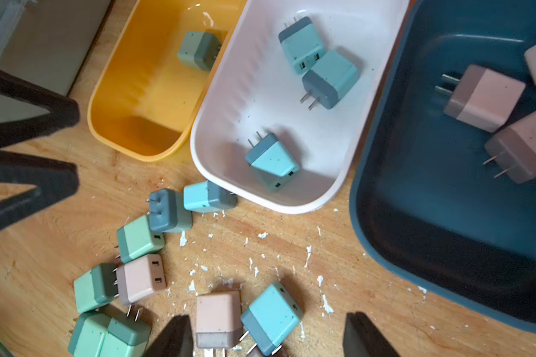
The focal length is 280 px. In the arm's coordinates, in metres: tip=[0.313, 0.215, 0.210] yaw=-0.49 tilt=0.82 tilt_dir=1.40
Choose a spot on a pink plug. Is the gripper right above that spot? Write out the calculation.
Pink plug: at (218, 317)
Where the gripper would land: (335, 288)
Error right in the image ≈ -0.110 m
Error up in the image ≈ -0.027 m
Image right, in the arm's axes = (cos(yaw), sin(yaw)) = (cos(-0.49), sin(-0.49)) = (0.882, -0.471)
Image up, in the arm's axes = (-sin(yaw), cos(yaw)) = (0.471, 0.882)
Move = error right · image right + error up · image up = -0.110 · (0.882, -0.471) + (-0.027) · (0.471, 0.882) = (-0.110, 0.028) m
New position = tip + move = (0.313, 0.215) + (-0.110, 0.028) = (0.203, 0.243) m
Length of the move = √((-0.110)² + 0.028²) = 0.114 m
Lined up (within 0.02 m)? 0.114 ≥ 0.02, so no
